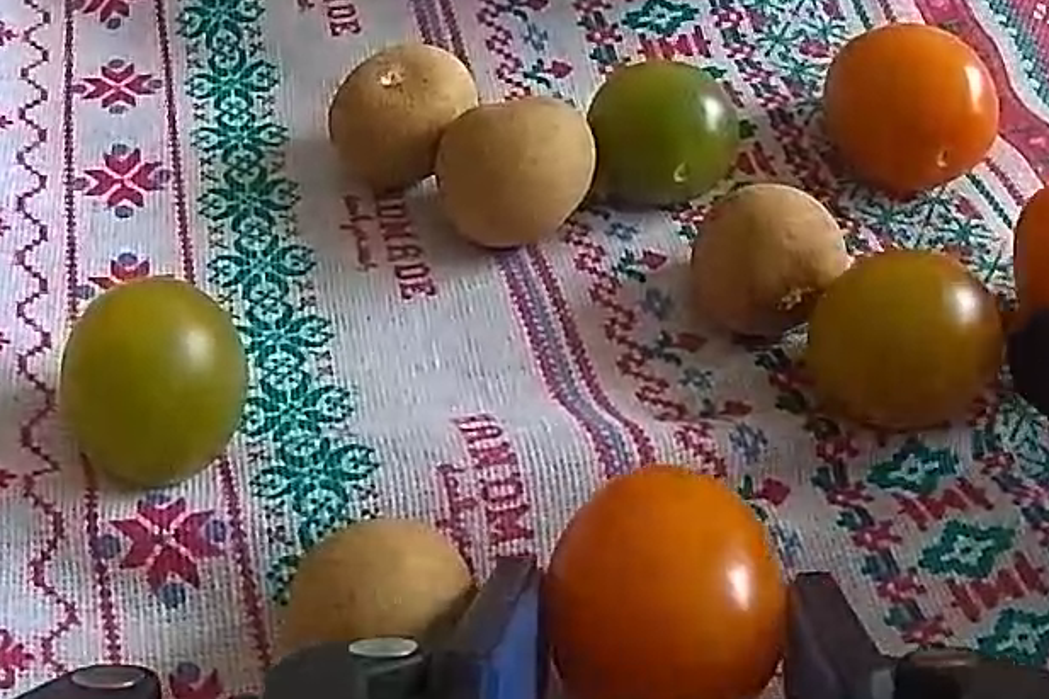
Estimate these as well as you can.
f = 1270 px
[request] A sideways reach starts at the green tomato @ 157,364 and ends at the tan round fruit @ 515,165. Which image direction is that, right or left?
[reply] right
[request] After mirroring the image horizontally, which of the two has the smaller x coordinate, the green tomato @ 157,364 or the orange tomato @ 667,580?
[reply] the orange tomato
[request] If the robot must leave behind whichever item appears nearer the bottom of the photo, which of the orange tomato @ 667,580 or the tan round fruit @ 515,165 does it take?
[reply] the tan round fruit
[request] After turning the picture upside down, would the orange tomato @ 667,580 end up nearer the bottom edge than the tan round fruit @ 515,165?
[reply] no
